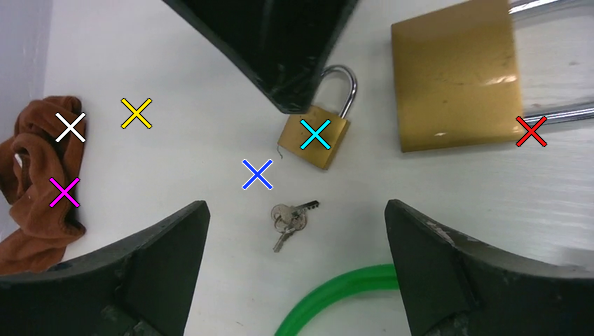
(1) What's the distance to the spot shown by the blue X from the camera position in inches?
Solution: The camera depth at the spot shown by the blue X is 8.2 in.
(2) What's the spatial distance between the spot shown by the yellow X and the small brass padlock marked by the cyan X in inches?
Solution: Taking depth into account, the spot shown by the yellow X and the small brass padlock marked by the cyan X are 8.0 in apart.
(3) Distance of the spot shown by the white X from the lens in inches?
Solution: The camera depth at the spot shown by the white X is 12.6 in.
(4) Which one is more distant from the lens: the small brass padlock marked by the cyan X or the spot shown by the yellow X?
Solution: Of the small brass padlock marked by the cyan X and the spot shown by the yellow X, the more distant from the viewpoint is the spot shown by the yellow X.
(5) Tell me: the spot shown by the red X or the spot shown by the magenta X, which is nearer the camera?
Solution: Of the spot shown by the magenta X and the spot shown by the red X, the one nearer the lens is the spot shown by the red X.
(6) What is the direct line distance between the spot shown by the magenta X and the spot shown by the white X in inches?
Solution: The Euclidean distance from the spot shown by the magenta X to the spot shown by the white X measures 2.8 in.
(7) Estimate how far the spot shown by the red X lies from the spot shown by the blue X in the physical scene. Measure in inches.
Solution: Going straight from the spot shown by the blue X to the spot shown by the red X covers 6.0 in.
